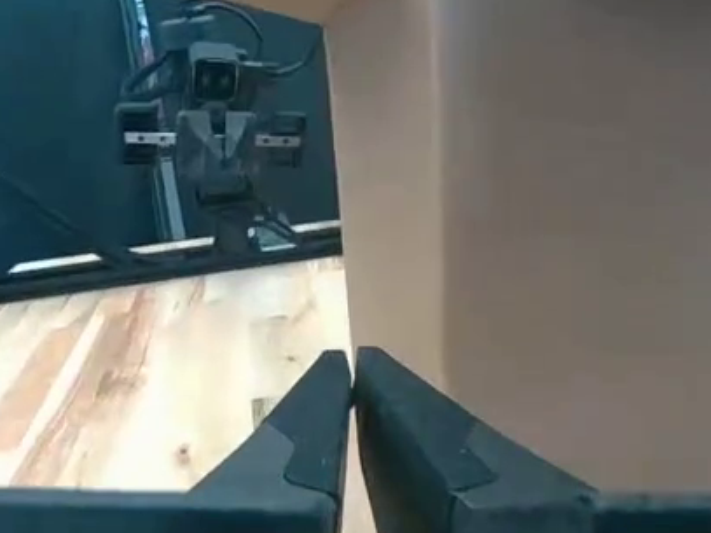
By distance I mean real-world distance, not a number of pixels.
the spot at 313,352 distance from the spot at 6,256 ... 47.6 centimetres
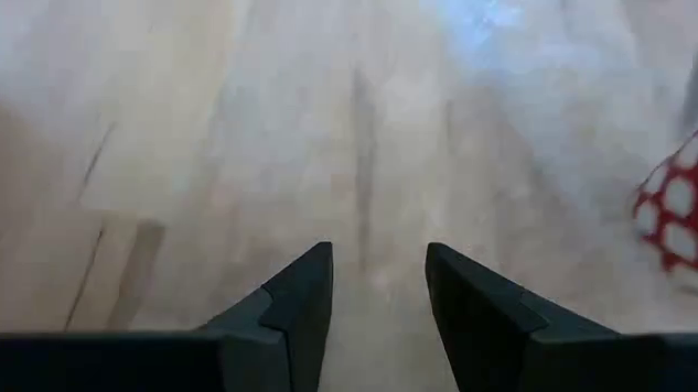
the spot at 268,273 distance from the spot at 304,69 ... 10.4 centimetres
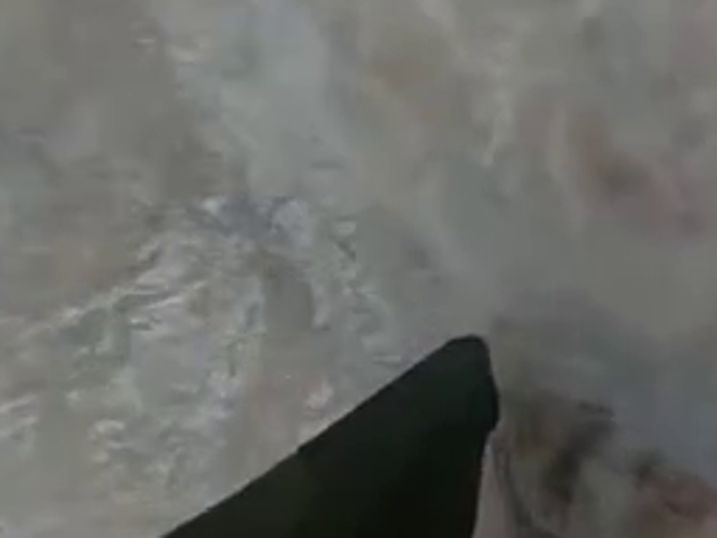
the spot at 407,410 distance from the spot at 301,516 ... 2.0 centimetres
